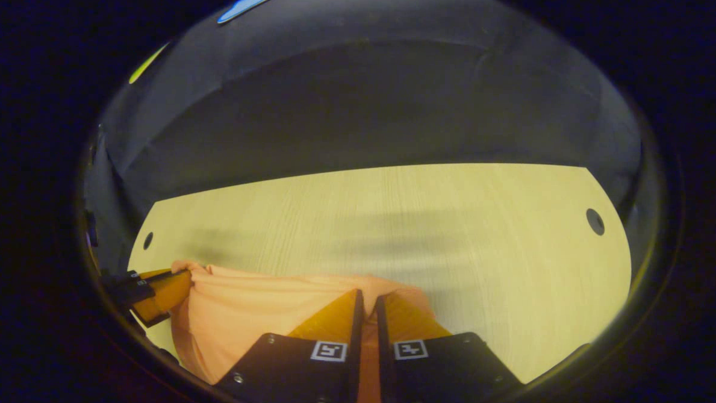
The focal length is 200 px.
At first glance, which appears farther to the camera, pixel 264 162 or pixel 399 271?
pixel 264 162

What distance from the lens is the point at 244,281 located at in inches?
6.40

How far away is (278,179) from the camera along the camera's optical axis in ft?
1.016

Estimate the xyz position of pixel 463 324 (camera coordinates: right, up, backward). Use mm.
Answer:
(87, -116, -111)

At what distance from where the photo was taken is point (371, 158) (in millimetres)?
277

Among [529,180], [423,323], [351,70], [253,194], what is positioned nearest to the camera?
[423,323]

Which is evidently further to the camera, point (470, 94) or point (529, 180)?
point (529, 180)

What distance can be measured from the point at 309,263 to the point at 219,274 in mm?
122

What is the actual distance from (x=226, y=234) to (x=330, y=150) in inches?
8.33

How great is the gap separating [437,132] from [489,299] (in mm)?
233

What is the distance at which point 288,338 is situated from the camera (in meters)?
0.057

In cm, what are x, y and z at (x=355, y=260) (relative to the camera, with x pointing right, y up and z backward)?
(-0.3, -6.5, -18.1)

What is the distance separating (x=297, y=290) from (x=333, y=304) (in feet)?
0.191

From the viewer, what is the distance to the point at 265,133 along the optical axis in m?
0.241

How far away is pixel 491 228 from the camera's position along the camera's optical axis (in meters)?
0.175

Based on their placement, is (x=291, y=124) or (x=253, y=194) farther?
(x=253, y=194)

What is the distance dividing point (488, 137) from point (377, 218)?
8.35 inches

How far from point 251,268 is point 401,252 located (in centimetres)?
17.1

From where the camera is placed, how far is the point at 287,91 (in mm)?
191

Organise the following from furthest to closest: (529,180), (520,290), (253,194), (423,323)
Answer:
(253,194)
(529,180)
(520,290)
(423,323)

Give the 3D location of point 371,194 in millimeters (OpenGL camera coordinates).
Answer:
(17, 10, -245)

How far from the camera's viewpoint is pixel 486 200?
0.203m

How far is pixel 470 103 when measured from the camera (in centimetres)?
18.5
